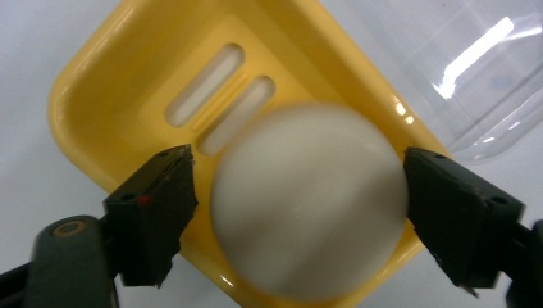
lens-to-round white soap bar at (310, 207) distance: 86 millimeters
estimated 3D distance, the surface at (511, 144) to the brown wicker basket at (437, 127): No brown wicker basket in view
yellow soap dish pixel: (121, 84)
